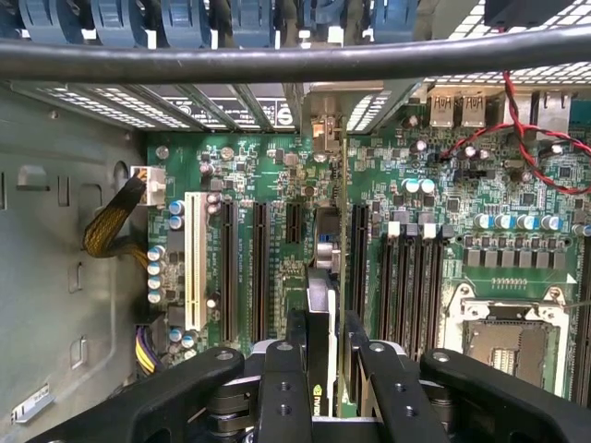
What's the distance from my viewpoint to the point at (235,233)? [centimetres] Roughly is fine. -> around 23 centimetres
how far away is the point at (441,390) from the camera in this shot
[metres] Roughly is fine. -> around 0.10 metres
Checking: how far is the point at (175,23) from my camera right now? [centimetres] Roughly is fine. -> around 10 centimetres
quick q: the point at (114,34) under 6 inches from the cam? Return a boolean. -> true
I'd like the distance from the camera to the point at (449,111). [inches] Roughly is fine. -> around 8 inches
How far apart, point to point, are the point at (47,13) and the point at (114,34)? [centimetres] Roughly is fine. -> around 2 centimetres
